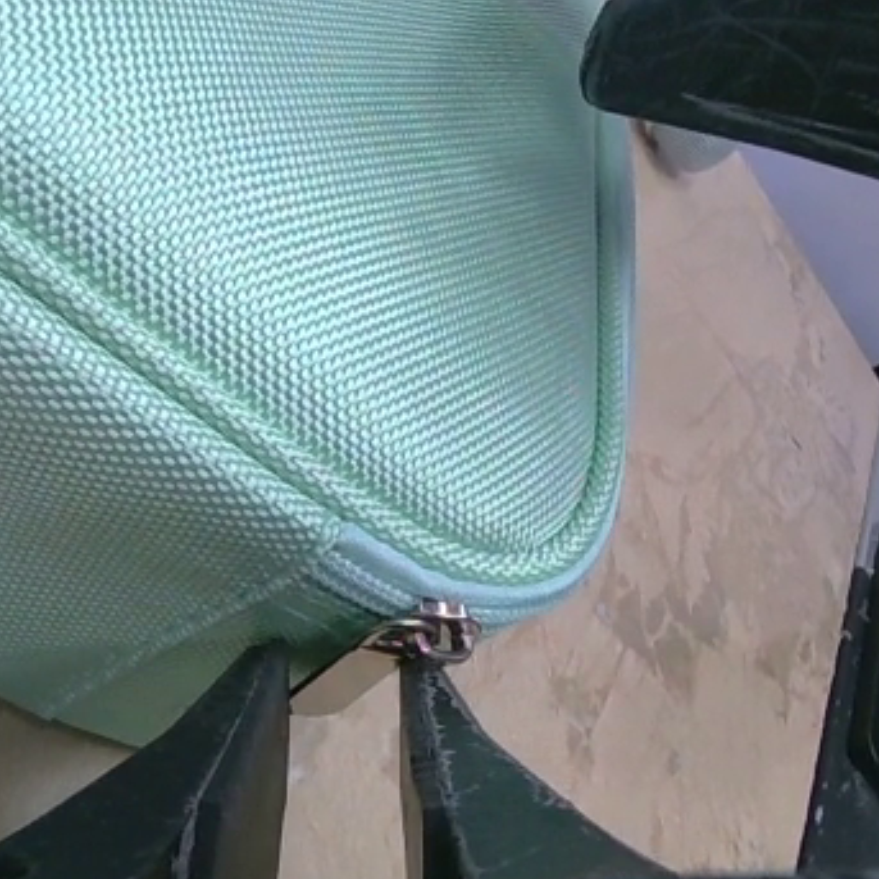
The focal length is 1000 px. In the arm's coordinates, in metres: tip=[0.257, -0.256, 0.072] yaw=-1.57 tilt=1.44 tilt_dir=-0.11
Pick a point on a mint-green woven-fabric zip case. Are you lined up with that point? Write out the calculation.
Mint-green woven-fabric zip case: pixel (98, 285)
Spot straight below the gripper: (340, 675)
Error right in the picture ≈ -0.056 m
Error up in the picture ≈ 0.022 m
Picture right, in the arm's axes = (cos(yaw), sin(yaw)) = (cos(-1.57), sin(-1.57)) = (0.001, -1.000)
Picture up, in the arm's axes = (-sin(yaw), cos(yaw)) = (1.000, 0.001)
Move = error right × picture right + error up × picture up = -0.056 × (0.001, -1.000) + 0.022 × (1.000, 0.001) = (0.022, 0.056) m
New position = tip + move = (0.257, -0.256) + (0.022, 0.056) = (0.279, -0.200) m
Distance to move = √(0.022² + 0.056²) = 0.060 m
Lined up (within 0.02 m)? 0.060 ≥ 0.02, so no
